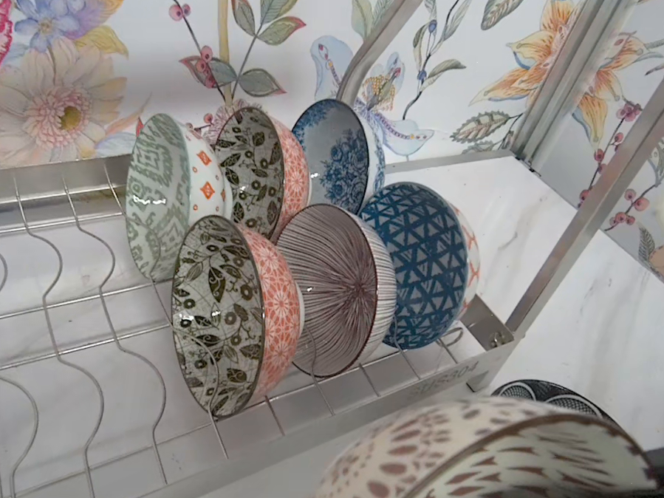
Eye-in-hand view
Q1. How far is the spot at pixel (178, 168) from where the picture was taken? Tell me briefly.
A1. The distance from the camera to the spot at pixel (178, 168) is 17 in.

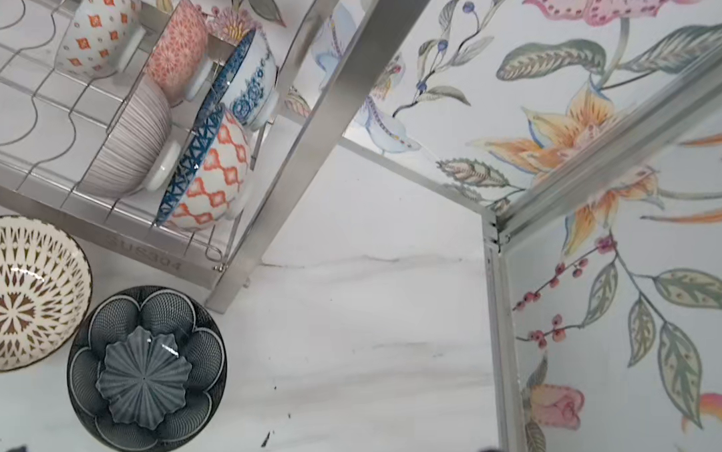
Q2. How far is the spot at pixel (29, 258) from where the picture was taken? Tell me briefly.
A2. The distance from the camera to the spot at pixel (29, 258) is 12 in.

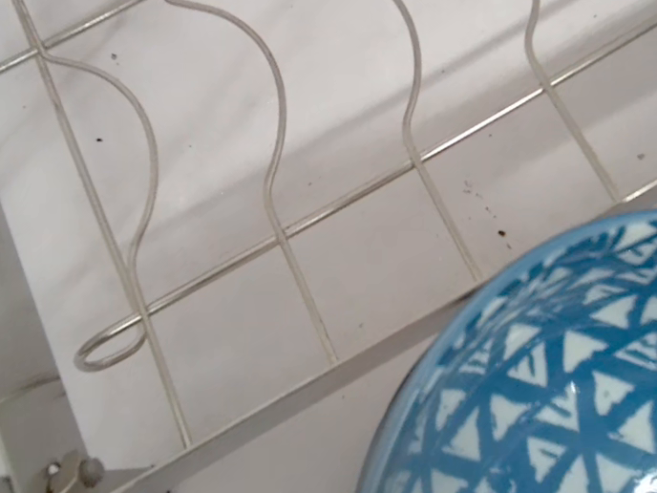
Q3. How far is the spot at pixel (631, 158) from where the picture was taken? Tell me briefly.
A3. The distance from the camera to the spot at pixel (631, 158) is 7 in.

